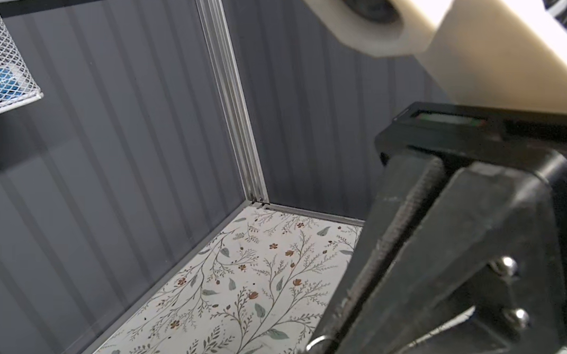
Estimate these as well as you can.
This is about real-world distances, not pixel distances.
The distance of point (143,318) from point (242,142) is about 0.40 m.
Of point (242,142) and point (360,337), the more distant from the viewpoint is point (242,142).
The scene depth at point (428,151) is 0.12 m.
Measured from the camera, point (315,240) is 0.66 m away.
